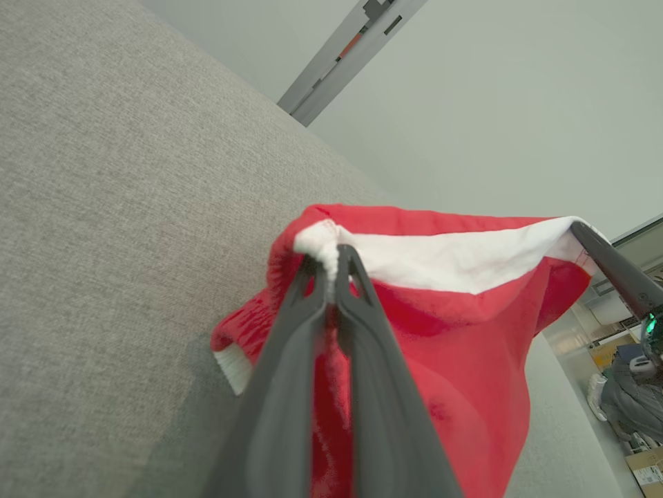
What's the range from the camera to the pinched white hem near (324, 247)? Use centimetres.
About 9.1 centimetres from the camera.
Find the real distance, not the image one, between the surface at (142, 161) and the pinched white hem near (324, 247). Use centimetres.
It comes to 12.1 centimetres.
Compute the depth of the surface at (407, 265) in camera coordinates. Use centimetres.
Close to 16.6 centimetres.
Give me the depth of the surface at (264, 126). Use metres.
The depth is 0.275 metres.
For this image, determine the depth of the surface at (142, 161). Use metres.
Around 0.159 metres.
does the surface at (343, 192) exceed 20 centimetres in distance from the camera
yep
